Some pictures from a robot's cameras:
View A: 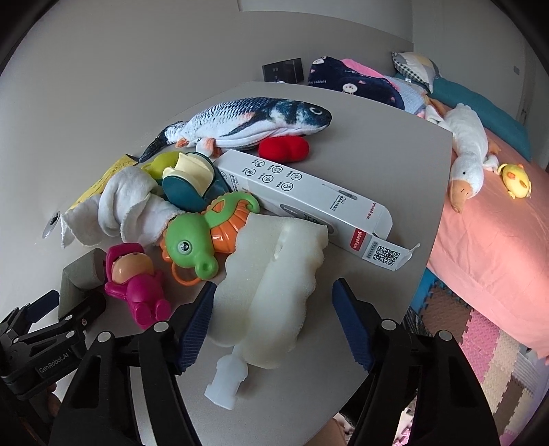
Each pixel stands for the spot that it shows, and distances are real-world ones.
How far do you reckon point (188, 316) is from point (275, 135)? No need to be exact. 17 centimetres.
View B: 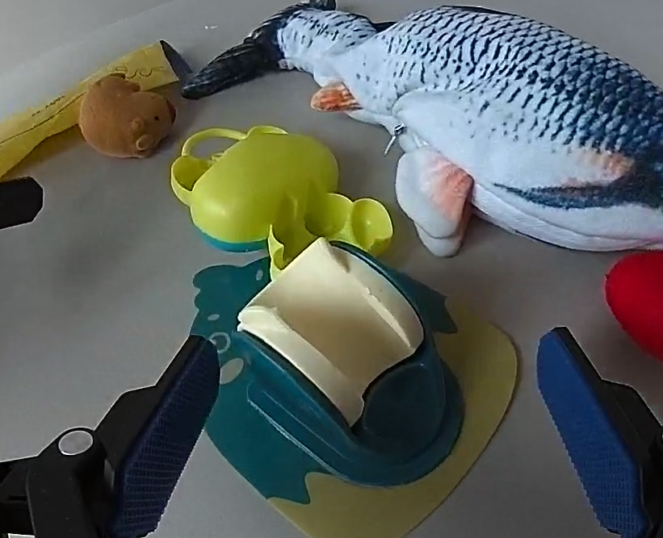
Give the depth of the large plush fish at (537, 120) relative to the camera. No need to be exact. 13 centimetres.
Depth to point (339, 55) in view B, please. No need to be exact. 18 centimetres.
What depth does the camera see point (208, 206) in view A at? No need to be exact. 15 centimetres.
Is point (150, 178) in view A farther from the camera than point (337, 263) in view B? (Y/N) Y.
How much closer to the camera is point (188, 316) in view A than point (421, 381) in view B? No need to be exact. 4 centimetres.
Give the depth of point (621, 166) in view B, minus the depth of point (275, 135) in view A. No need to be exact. -6 centimetres.
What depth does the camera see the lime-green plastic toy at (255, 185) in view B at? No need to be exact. 15 centimetres.
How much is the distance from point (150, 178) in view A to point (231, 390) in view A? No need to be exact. 17 centimetres.
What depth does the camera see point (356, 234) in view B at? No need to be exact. 16 centimetres.
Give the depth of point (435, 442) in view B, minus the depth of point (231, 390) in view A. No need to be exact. 4 centimetres.
